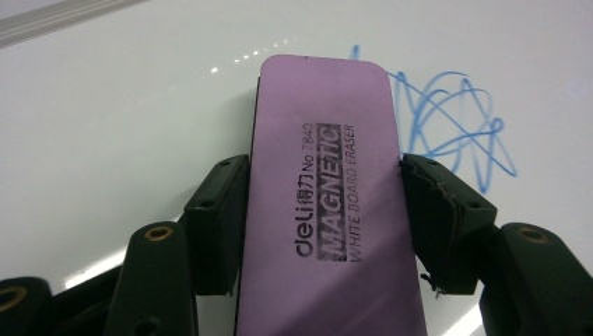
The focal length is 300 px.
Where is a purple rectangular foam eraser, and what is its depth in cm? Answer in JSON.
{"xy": [330, 275], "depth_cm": 7.7}
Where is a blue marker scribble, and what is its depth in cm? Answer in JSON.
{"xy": [445, 108], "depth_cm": 15.2}
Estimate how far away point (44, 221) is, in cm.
11.2
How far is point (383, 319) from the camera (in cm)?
7.3
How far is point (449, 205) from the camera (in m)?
0.069
